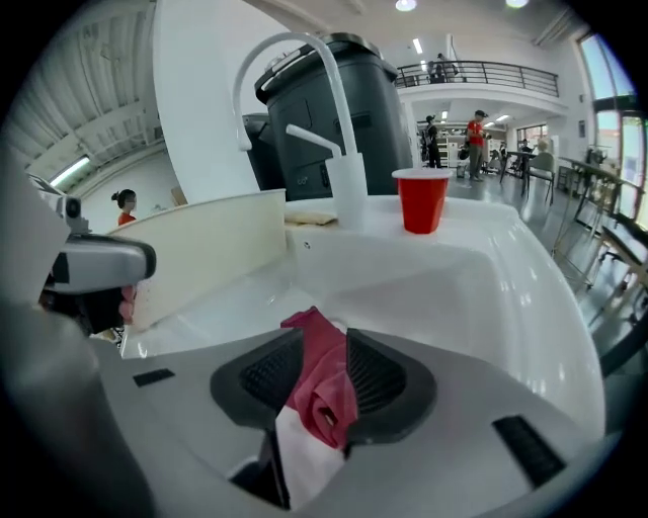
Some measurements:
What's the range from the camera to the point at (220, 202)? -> 192 mm
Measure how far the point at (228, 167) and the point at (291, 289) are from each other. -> 474 mm
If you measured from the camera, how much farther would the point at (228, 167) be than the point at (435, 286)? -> 268 mm
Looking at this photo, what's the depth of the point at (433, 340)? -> 179 mm
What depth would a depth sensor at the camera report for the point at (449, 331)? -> 163 mm
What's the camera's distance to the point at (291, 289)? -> 359 mm
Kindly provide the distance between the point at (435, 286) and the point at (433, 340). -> 87 mm
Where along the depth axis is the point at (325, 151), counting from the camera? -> 487 mm
